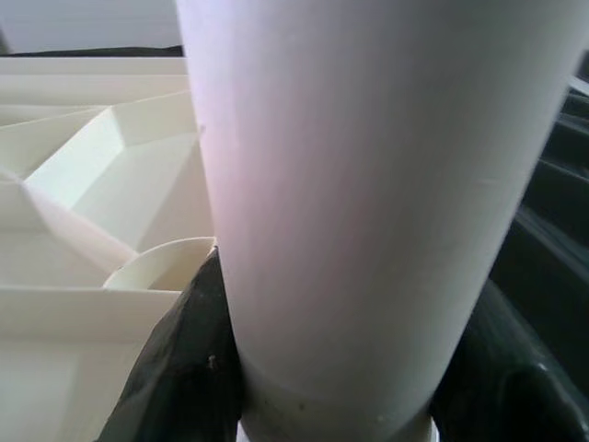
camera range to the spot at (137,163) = 23.6 cm
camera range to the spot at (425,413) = 6.2 cm
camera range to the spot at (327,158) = 4.6 cm
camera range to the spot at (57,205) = 19.0 cm
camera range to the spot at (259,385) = 6.0 cm
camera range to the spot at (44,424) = 10.6 cm
